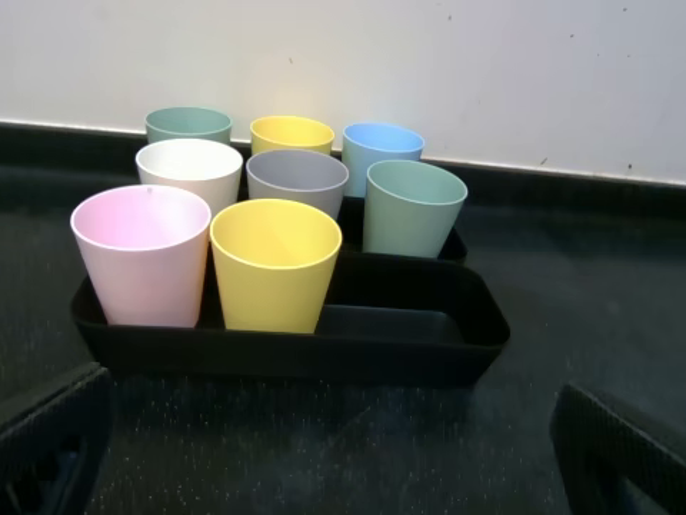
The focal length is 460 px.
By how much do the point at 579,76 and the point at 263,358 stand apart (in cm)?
43.9

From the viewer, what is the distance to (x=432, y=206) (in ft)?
1.120

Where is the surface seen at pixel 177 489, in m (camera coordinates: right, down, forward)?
(-0.082, 0.115, 0.223)

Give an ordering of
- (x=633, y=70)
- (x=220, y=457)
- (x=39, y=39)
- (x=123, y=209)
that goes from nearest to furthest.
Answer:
(x=220, y=457) → (x=123, y=209) → (x=39, y=39) → (x=633, y=70)

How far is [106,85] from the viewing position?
0.460 meters

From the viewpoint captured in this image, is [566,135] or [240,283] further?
[566,135]

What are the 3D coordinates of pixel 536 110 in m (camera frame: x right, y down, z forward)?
(0.205, -0.156, 0.508)

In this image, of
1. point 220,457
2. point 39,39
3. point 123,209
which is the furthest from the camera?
point 39,39

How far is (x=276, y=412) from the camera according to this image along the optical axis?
0.275m

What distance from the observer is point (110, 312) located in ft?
0.880

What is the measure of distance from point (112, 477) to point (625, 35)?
57.8 centimetres

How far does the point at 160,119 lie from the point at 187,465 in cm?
31.9

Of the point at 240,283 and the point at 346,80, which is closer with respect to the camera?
the point at 240,283

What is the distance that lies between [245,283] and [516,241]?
375mm

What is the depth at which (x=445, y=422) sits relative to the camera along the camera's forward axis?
0.290 metres

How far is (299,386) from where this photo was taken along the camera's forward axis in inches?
11.60

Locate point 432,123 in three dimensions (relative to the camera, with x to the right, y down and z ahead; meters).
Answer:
(0.094, -0.142, 0.501)

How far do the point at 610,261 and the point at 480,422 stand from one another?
327mm

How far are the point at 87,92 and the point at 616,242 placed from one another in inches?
24.34

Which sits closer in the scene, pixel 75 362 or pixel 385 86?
pixel 75 362

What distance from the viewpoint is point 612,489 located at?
75 millimetres

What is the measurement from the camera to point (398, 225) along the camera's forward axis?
0.355 meters

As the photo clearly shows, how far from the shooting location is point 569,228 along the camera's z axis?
57.6 cm
